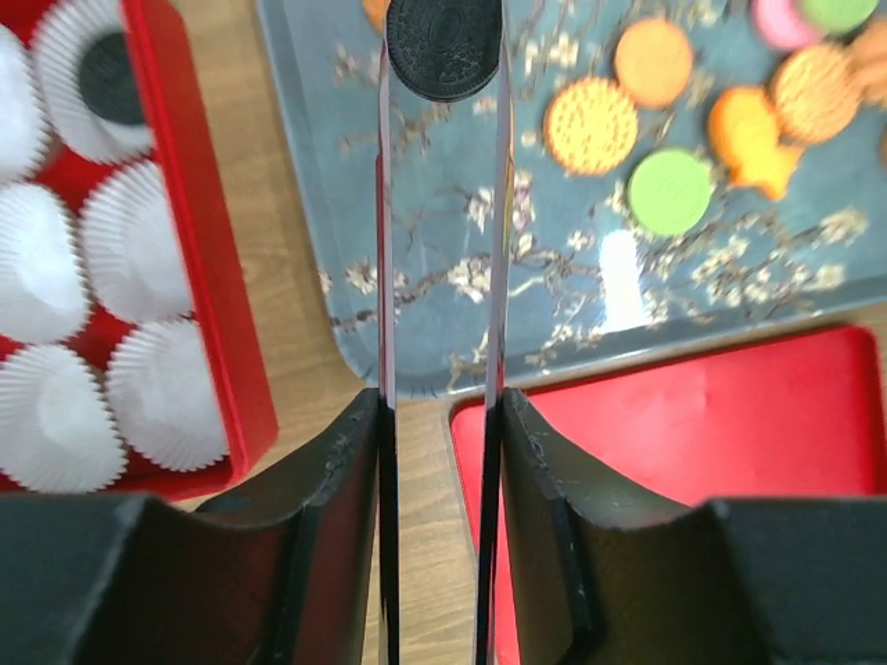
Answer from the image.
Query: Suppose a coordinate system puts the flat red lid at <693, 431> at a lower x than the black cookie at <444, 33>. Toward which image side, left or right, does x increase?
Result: left
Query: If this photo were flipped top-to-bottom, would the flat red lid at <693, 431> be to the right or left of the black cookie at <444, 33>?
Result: right
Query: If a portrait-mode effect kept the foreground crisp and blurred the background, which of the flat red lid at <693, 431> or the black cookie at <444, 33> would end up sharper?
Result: the black cookie
